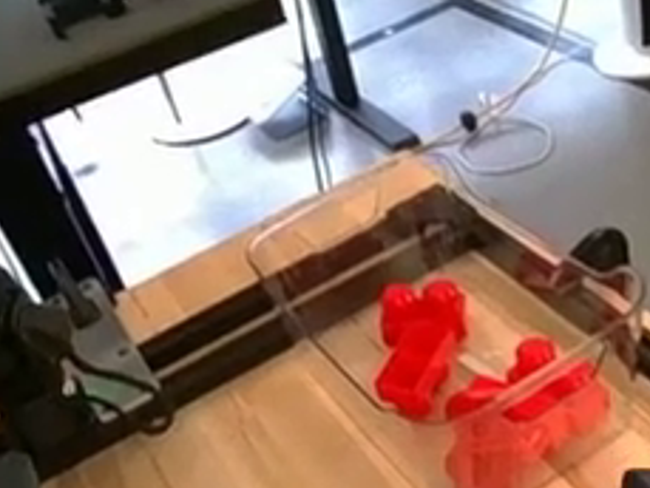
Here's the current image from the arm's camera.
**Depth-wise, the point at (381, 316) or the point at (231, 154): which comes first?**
the point at (381, 316)

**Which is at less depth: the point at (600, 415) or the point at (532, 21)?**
the point at (600, 415)

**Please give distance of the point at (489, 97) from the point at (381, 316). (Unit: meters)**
2.2m

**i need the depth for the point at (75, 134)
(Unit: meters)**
3.3m

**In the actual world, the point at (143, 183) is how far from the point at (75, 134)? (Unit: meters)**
0.6m

